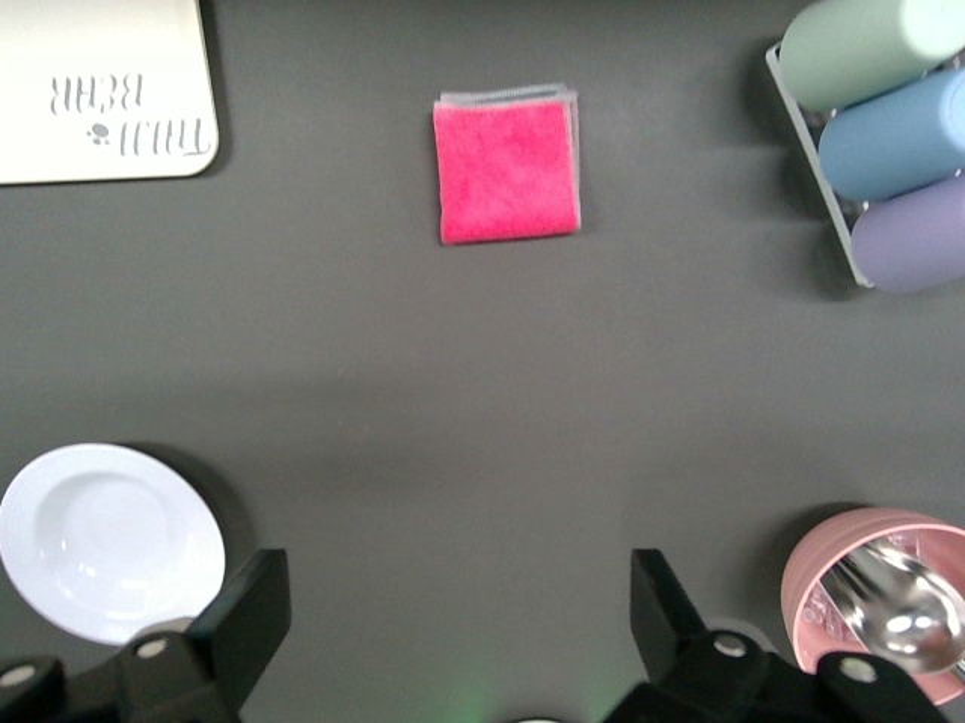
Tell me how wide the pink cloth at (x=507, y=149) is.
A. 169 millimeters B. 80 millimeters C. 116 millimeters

C

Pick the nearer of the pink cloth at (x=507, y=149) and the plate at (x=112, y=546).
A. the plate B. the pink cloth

B

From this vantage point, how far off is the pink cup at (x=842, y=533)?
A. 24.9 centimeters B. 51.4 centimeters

B

